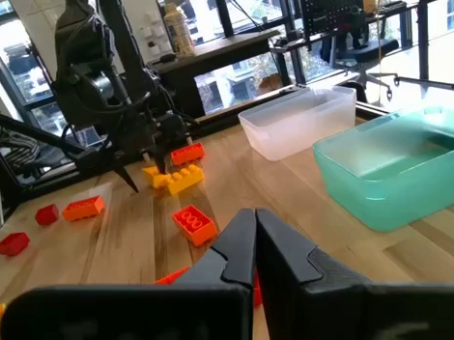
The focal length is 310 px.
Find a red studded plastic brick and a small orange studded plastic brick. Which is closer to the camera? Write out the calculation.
Red studded plastic brick: at (197, 227), depth ≈ 38.4 cm
Small orange studded plastic brick: at (83, 209), depth ≈ 53.7 cm
Comparison: 38.4 < 53.7
Answer: red studded plastic brick
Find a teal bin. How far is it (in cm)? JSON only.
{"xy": [410, 140], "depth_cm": 42.4}
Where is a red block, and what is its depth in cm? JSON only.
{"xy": [14, 242], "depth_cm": 49.4}
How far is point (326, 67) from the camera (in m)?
3.55
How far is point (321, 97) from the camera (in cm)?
63.3
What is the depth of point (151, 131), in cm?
47.3
